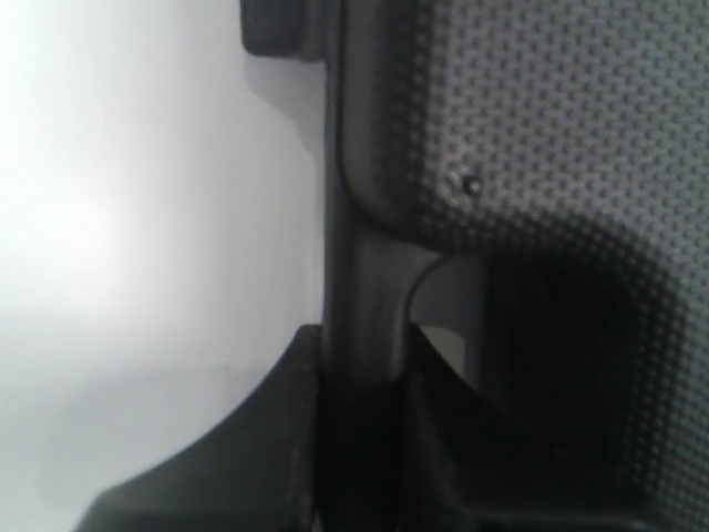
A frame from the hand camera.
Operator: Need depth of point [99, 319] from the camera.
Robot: about 12.1 cm
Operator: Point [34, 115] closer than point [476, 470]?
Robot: no
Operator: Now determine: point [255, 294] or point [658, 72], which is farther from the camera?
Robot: point [255, 294]
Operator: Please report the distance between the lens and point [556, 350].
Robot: about 9.5 cm
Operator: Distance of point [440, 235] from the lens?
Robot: about 7.1 cm
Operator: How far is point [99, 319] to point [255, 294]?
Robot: about 3.4 cm
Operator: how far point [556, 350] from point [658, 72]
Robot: about 4.8 cm
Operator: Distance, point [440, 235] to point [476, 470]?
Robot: about 2.8 cm
